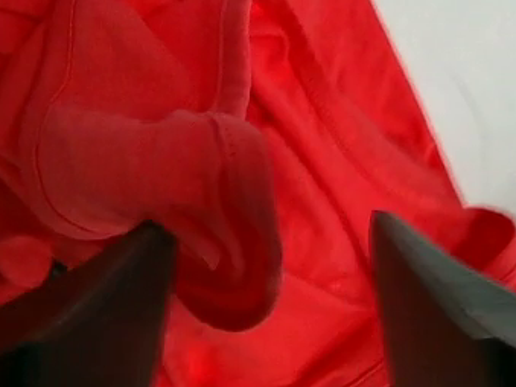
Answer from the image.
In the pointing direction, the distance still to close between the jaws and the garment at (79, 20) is 7 cm.
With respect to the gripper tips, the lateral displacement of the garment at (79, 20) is 6 cm left.
